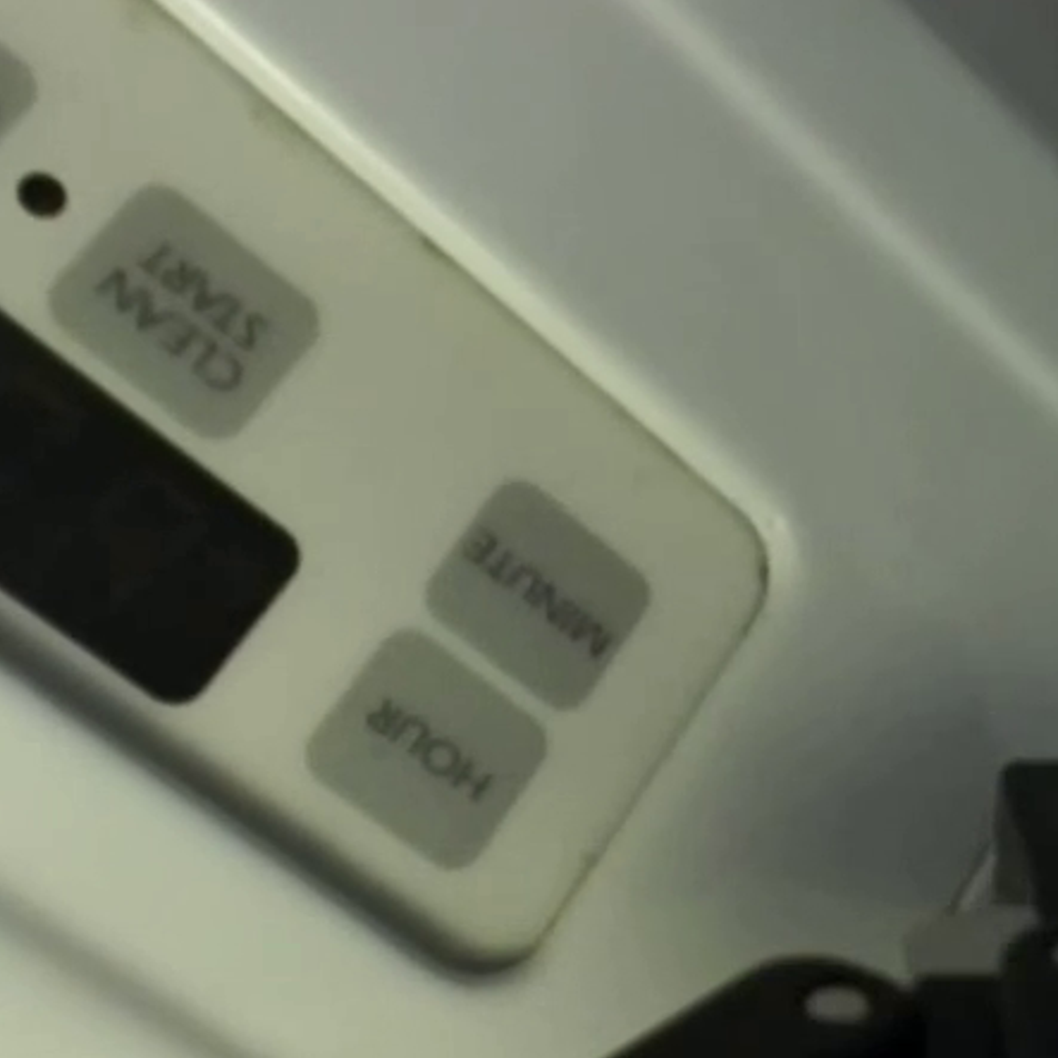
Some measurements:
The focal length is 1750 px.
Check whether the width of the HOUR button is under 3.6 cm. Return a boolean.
true
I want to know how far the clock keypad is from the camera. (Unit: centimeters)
About 17 cm from the camera.
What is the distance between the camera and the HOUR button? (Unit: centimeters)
16 cm from the camera.
